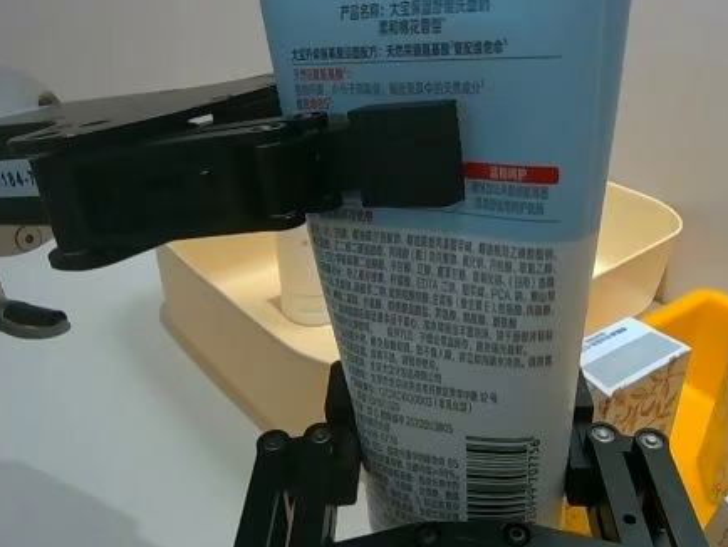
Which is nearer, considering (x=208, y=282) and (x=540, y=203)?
(x=540, y=203)

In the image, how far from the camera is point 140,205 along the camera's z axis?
0.404ft

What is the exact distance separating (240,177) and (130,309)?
0.412 metres

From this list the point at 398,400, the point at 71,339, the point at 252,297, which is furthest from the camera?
the point at 252,297

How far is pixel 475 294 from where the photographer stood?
4.74 inches

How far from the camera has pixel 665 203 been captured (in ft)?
1.656

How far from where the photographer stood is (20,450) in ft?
1.225

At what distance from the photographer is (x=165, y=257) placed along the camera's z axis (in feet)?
1.425

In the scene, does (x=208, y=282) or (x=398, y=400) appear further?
(x=208, y=282)

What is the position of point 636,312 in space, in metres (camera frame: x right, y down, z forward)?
(0.203, 0.030, 0.477)

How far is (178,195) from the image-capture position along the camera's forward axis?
12.0cm

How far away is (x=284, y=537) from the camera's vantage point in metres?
0.137

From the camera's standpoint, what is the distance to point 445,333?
0.126 metres

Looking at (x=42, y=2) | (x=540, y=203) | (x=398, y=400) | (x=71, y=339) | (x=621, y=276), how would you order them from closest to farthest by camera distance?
(x=540, y=203)
(x=398, y=400)
(x=621, y=276)
(x=71, y=339)
(x=42, y=2)

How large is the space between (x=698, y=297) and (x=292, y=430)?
25.6 centimetres

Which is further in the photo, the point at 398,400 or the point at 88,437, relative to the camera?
the point at 88,437

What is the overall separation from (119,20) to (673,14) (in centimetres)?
54.6

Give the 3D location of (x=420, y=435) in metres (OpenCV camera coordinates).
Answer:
(0.012, 0.034, 0.139)

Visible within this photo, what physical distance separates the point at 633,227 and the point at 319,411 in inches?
12.69

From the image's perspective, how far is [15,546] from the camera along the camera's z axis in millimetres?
320

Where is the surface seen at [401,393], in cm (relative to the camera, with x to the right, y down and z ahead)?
(0.8, 2.5, 13.7)

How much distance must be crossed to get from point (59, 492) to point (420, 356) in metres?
0.289
